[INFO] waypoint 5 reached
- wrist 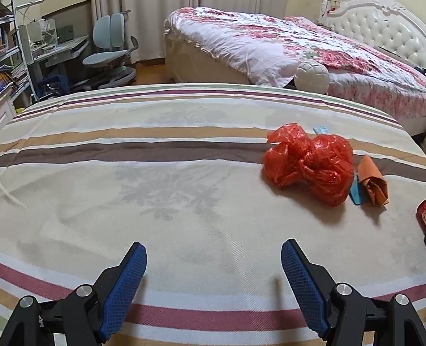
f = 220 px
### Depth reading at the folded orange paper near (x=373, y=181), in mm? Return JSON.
{"answer_mm": 149}

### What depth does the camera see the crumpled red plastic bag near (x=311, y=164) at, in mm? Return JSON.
{"answer_mm": 149}

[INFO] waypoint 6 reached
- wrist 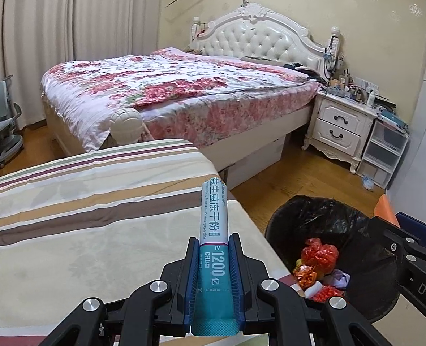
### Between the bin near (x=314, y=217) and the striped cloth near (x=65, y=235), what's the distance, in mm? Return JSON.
{"answer_mm": 416}

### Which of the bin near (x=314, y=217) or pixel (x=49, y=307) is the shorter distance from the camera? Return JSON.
{"answer": "pixel (x=49, y=307)"}

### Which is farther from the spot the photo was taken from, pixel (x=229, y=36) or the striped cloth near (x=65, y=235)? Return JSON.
{"answer": "pixel (x=229, y=36)"}

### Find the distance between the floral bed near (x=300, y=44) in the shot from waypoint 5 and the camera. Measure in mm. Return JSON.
{"answer_mm": 646}

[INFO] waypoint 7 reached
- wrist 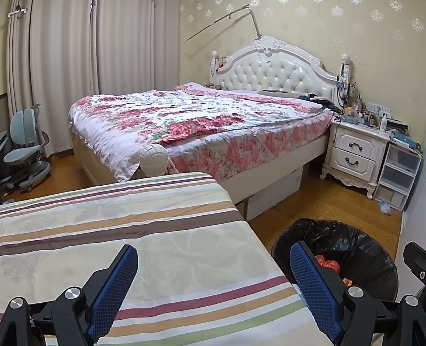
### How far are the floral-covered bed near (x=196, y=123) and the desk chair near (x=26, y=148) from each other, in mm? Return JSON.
{"answer_mm": 2048}

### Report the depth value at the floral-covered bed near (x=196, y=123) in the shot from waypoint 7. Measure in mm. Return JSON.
{"answer_mm": 890}

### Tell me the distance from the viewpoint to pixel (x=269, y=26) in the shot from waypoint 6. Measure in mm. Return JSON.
{"answer_mm": 1916}

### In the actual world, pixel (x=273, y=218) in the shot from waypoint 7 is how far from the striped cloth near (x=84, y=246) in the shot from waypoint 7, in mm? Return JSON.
{"answer_mm": 1241}

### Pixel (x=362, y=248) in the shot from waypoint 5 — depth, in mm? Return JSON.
{"answer_mm": 128}

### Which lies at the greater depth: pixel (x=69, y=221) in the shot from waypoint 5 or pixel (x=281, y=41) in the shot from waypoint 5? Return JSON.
{"answer": "pixel (x=281, y=41) in the shot from waypoint 5"}

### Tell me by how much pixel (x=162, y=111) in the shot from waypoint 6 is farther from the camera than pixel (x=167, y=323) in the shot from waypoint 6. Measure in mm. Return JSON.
{"answer_mm": 597}

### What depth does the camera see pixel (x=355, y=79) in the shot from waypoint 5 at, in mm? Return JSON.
{"answer_mm": 565}

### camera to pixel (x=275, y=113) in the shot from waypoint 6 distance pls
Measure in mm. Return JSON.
{"answer_mm": 1218}

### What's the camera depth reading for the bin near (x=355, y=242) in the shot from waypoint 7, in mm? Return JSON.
{"answer_mm": 401}

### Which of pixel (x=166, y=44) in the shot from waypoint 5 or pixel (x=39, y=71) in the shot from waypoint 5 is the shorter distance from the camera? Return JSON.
{"answer": "pixel (x=39, y=71) in the shot from waypoint 5"}

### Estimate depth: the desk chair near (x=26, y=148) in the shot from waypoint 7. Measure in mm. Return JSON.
{"answer_mm": 1702}

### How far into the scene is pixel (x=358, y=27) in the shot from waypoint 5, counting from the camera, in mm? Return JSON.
{"answer_mm": 1662}

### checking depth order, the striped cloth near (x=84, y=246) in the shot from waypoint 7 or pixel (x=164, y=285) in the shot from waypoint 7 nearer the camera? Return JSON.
{"answer": "pixel (x=164, y=285) in the shot from waypoint 7"}

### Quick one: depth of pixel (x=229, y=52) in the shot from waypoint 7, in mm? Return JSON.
{"answer_mm": 2700}

